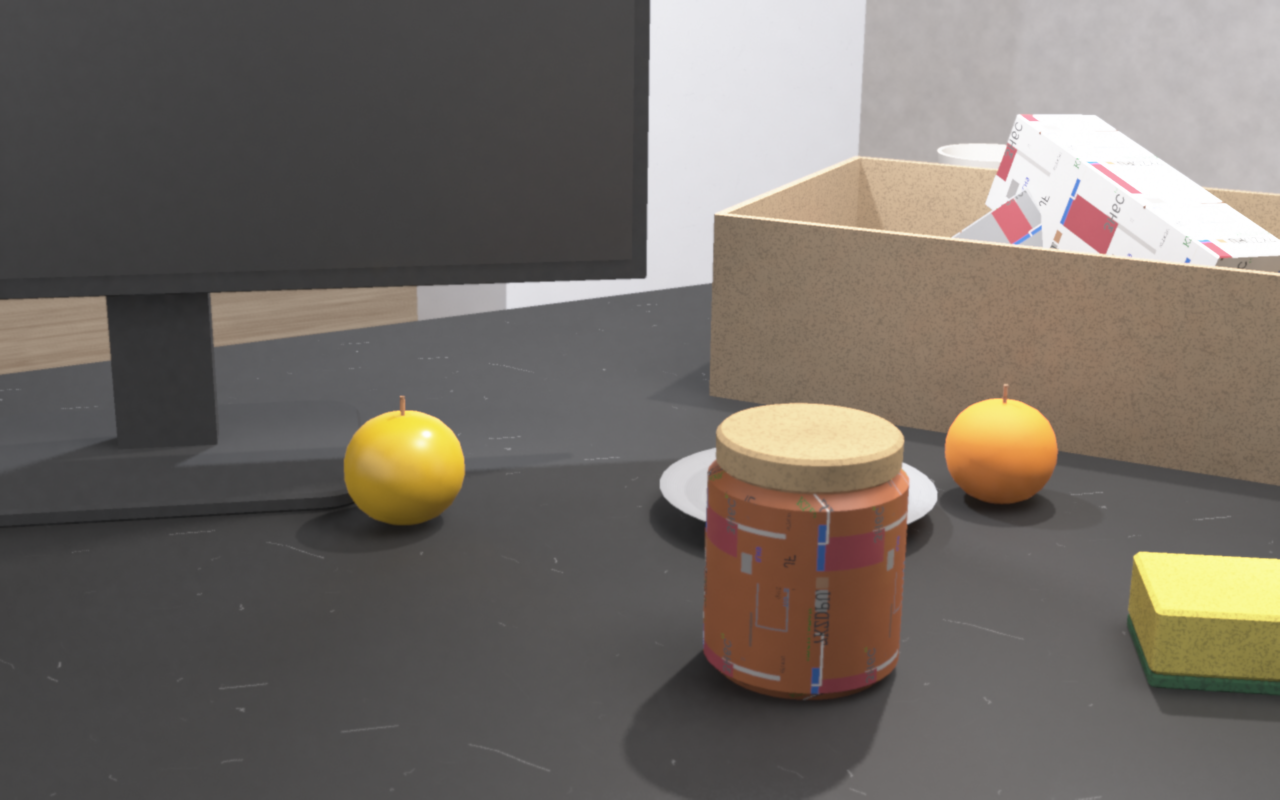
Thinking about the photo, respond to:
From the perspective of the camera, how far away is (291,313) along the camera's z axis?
13.885ft

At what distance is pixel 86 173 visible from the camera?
0.92 m

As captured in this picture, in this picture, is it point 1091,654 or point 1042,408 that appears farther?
point 1042,408

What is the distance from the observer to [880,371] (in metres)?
1.07

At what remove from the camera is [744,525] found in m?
0.70

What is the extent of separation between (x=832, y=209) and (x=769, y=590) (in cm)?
61.3

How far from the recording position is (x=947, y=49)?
4.18m

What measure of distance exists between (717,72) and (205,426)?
147.7 centimetres

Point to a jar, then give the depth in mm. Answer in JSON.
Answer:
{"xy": [805, 550], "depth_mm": 692}

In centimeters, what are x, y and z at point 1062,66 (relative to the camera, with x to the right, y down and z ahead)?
(98.4, -77.7, 401.9)

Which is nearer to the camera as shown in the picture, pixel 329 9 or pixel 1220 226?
pixel 329 9

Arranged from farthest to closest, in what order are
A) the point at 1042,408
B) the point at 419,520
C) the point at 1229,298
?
1. the point at 1042,408
2. the point at 1229,298
3. the point at 419,520

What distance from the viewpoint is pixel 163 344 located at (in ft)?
3.17

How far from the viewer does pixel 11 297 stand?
3.064 ft

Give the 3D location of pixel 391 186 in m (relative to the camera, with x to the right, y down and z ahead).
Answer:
(-0.137, -0.118, 0.955)

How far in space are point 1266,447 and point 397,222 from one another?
0.50 meters

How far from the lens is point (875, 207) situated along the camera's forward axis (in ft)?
4.30

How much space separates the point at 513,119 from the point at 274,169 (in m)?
0.13
